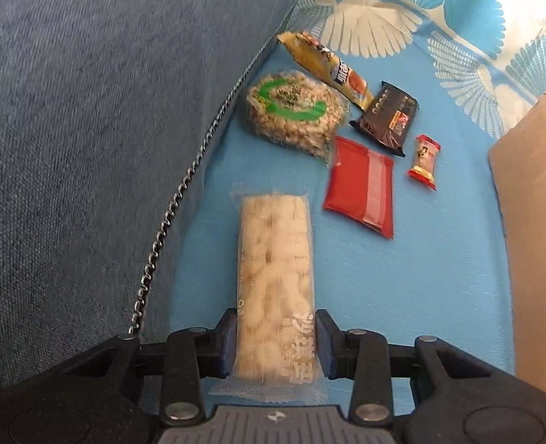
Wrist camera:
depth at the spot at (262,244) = 15.8 cm
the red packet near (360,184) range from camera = 23.9 cm
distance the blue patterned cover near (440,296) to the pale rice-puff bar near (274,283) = 14.5 cm
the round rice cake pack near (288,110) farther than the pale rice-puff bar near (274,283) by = 9.7 cm
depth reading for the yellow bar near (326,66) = 29.2 cm
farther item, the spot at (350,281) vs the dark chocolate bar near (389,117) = the dark chocolate bar near (389,117)
